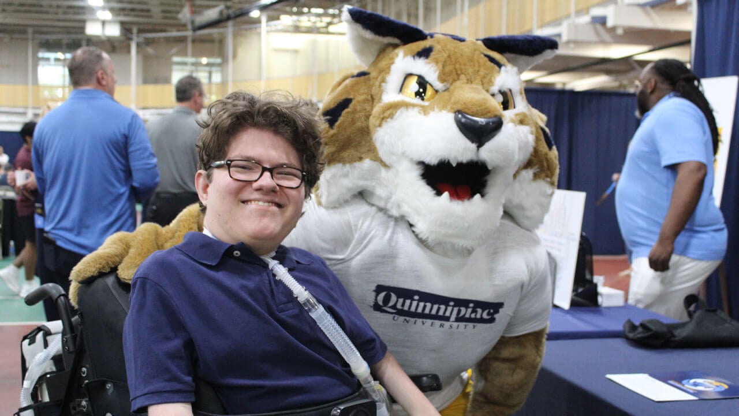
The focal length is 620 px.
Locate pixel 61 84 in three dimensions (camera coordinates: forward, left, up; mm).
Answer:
(13047, 6526, 2612)

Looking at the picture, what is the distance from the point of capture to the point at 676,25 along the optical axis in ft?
17.6

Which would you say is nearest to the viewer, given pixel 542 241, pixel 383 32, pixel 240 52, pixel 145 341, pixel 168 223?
pixel 145 341

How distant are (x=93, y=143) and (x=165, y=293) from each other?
1.76m

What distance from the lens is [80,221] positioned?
2531 millimetres

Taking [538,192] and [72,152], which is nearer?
[538,192]

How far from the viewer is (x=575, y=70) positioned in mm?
7531

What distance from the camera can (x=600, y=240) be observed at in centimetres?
847

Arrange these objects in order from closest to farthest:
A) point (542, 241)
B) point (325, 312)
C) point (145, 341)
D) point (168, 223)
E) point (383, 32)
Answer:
point (145, 341), point (325, 312), point (383, 32), point (542, 241), point (168, 223)

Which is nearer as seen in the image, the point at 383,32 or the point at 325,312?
the point at 325,312

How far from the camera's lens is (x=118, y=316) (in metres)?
1.16

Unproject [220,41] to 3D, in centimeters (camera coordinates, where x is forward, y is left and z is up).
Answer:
(1235, 298, 333)

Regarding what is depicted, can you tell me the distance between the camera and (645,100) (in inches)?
117

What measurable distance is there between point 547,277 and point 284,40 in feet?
34.2

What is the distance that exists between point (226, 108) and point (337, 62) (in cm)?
932

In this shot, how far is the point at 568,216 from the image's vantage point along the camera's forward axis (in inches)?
92.1

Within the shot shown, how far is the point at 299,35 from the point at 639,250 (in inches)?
365

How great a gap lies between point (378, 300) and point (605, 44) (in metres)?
5.56

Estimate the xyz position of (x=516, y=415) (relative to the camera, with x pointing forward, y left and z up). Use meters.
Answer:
(1.93, -0.46, -0.65)

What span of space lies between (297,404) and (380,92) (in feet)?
2.36

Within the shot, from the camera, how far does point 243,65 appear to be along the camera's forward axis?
11.8 meters

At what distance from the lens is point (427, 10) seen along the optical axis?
932cm

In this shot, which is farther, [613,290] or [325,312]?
[613,290]
